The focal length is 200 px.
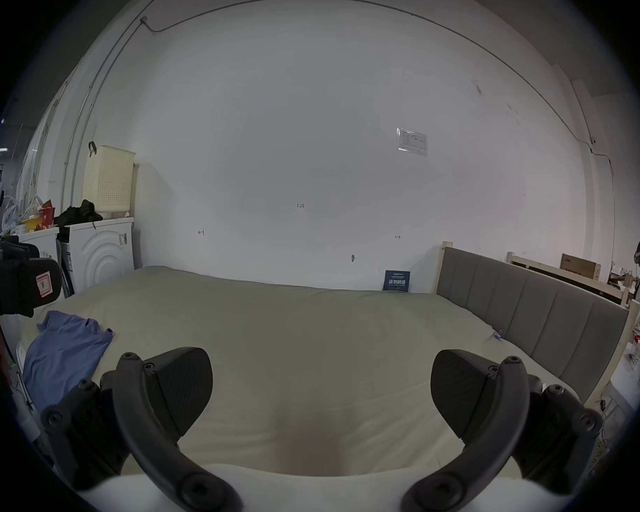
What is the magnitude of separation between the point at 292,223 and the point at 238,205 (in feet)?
1.151

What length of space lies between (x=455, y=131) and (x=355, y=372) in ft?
5.211

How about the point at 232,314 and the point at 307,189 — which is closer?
the point at 232,314

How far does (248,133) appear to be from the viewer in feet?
3.326

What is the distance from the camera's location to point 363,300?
3.181 ft

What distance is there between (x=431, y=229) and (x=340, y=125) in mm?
868

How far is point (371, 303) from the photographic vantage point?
3.073 ft

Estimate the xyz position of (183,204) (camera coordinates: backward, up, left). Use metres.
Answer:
(-1.077, 0.335, 0.904)

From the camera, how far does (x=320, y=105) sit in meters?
0.990

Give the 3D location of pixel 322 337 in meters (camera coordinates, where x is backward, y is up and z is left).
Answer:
(-0.621, -0.271, -0.008)

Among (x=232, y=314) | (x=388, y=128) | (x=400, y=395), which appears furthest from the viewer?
(x=388, y=128)

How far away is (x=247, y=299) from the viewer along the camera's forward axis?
85.5 centimetres

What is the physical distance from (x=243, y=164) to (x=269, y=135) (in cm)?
23.5

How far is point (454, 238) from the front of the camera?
1157 millimetres

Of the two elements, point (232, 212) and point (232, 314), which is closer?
point (232, 314)

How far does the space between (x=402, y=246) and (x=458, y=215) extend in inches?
19.21

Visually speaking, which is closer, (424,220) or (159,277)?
(159,277)

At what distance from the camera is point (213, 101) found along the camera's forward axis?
95.0 centimetres

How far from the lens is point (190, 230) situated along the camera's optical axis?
1.109 m

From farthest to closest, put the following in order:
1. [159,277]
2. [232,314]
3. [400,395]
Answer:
1. [159,277]
2. [232,314]
3. [400,395]

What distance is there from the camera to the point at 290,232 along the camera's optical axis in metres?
1.129

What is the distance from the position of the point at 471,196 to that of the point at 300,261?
1281mm

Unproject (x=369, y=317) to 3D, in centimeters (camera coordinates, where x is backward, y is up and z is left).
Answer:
(-78.7, -25.7, -20.5)
